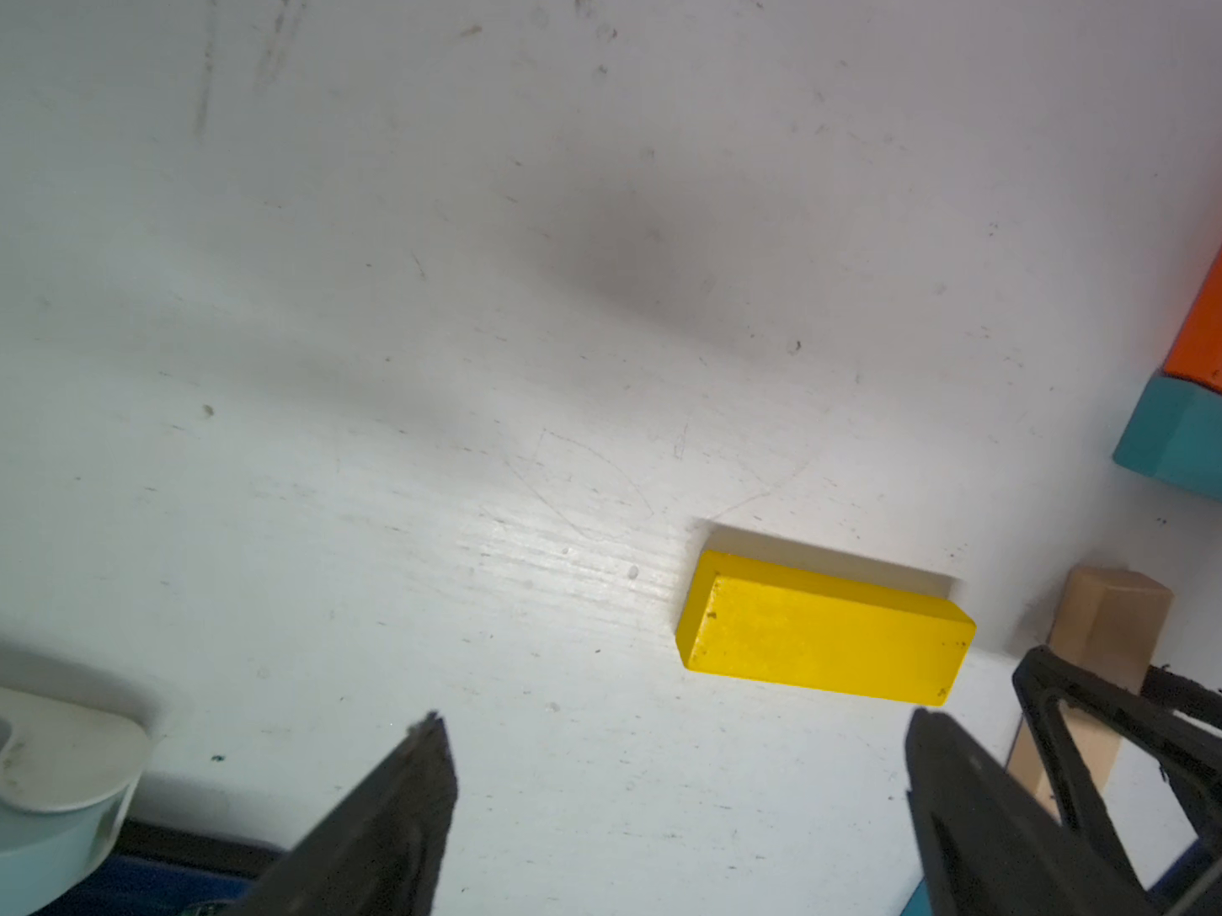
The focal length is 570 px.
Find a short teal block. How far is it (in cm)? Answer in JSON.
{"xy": [1201, 442], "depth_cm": 17.7}
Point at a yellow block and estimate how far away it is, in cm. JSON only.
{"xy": [775, 625], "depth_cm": 16.5}
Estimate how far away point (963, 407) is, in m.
0.172
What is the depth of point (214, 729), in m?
0.151
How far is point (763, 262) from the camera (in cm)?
14.9
